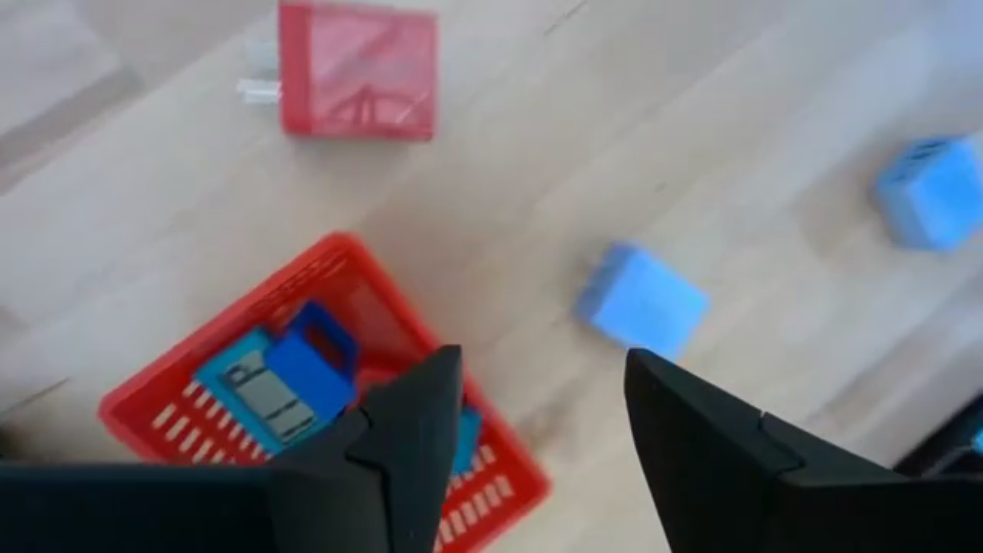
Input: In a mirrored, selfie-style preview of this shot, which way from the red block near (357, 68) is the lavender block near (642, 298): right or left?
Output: Left.
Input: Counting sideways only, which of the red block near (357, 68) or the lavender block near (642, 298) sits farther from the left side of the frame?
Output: The lavender block.
